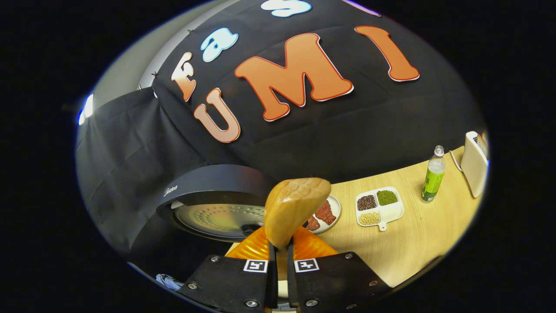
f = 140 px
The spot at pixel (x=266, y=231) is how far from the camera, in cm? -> approximately 9.5 centimeters
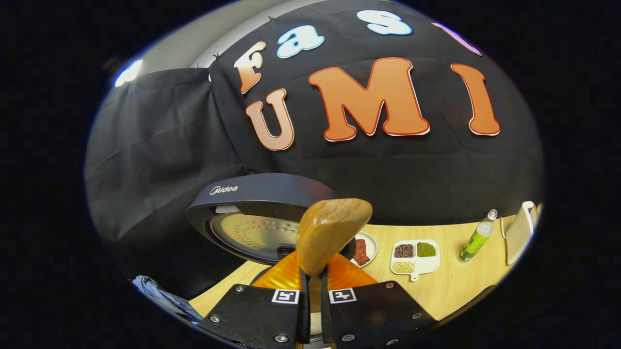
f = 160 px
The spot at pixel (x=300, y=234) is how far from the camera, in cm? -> approximately 8.6 centimeters
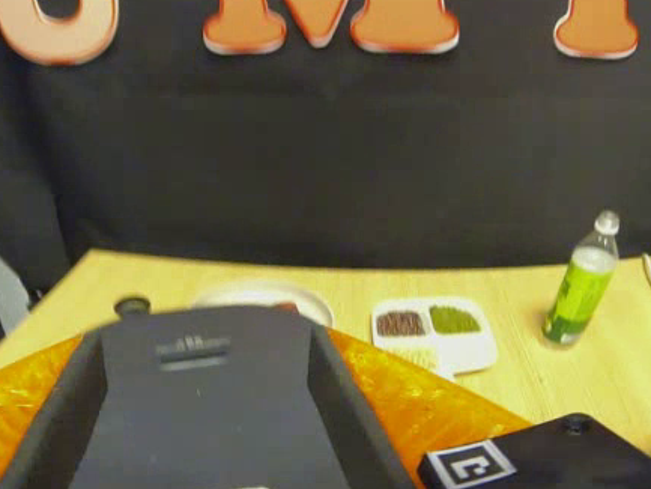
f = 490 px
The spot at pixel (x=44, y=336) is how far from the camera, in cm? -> approximately 60.6 centimeters
